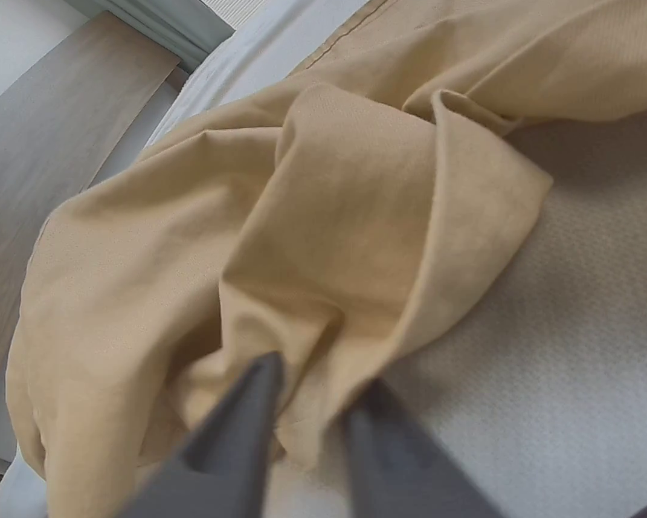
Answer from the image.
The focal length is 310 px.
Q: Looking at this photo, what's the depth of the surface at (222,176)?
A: 11.4 cm.
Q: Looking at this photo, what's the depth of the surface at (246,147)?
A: 10.5 cm.
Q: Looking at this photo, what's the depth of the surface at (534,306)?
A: 7.7 cm.
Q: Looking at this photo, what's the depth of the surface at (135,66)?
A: 89.2 cm.
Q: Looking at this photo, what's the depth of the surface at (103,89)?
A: 79.8 cm.
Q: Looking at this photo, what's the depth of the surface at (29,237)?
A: 60.1 cm.
